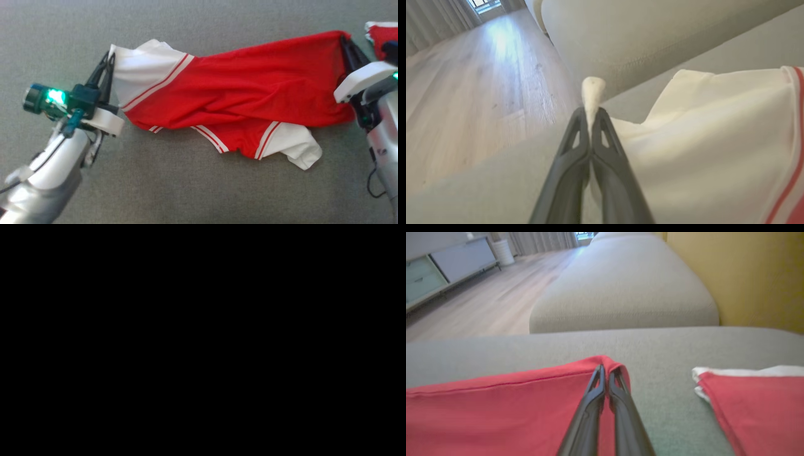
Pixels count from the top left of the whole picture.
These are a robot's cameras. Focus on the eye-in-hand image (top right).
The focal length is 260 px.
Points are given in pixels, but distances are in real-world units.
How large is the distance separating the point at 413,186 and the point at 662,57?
102.8cm

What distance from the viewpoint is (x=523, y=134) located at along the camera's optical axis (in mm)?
996

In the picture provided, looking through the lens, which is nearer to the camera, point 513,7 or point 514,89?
point 514,89

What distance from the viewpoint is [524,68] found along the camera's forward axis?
1551 millimetres

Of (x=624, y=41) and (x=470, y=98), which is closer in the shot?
(x=624, y=41)

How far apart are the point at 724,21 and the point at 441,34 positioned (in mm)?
3615

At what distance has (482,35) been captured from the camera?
2647 mm

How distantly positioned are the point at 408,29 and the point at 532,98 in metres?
2.898

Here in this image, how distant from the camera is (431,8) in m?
2.916

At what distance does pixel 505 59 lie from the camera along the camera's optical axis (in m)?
1.784

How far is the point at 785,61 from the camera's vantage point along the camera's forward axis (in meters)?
0.278

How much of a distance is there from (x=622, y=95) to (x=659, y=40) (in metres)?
0.203

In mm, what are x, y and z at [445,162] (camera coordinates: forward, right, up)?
(1000, -650, -206)

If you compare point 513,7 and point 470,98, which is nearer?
point 470,98

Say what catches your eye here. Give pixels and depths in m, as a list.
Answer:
- pale wooden floor (438, 114): 1.369 m

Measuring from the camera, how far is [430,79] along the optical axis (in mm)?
1950

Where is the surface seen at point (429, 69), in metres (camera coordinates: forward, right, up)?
(2.226, -1.637, 0.395)

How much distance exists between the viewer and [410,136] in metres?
1.261
